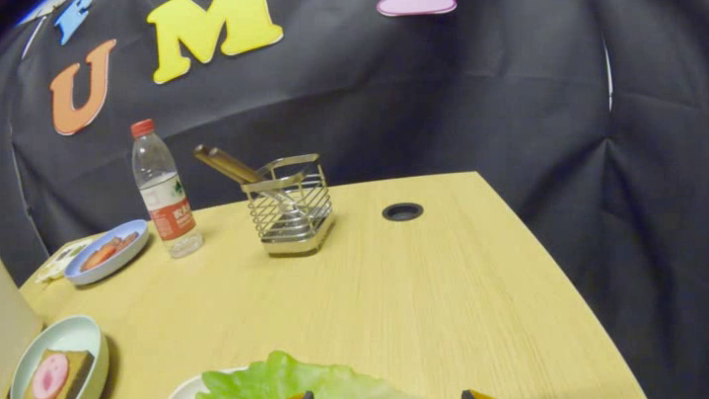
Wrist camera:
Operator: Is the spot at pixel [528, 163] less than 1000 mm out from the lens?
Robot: yes
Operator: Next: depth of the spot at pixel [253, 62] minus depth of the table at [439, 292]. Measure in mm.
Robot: 377
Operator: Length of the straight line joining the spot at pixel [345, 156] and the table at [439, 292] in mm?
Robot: 503
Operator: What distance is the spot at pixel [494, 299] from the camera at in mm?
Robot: 243
